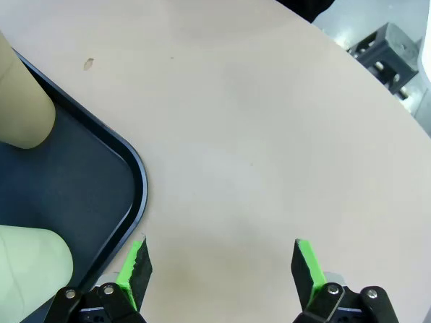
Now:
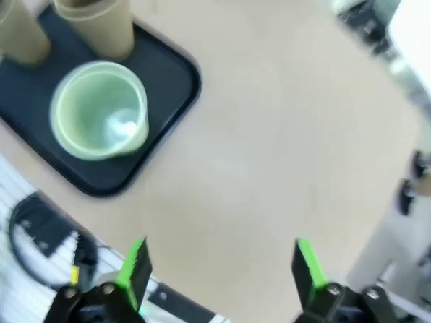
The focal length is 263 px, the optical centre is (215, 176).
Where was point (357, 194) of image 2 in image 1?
hidden
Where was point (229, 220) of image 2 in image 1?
out of view
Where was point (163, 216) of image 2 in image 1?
out of view
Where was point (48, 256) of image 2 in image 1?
out of view
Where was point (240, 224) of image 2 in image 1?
out of view
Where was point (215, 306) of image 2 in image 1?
out of view
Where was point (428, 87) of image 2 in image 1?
out of view
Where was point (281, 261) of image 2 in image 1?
out of view
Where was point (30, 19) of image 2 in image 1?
out of view
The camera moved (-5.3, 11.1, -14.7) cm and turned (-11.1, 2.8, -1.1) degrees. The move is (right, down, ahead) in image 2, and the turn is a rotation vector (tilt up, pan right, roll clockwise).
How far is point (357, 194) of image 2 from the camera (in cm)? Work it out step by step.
Same point in image 1: hidden, so can't triangulate
Estimated depth ≈ 45.0 cm
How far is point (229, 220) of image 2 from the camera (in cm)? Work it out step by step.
Same point in image 1: out of view, so can't triangulate
Estimated depth ≈ 40.7 cm
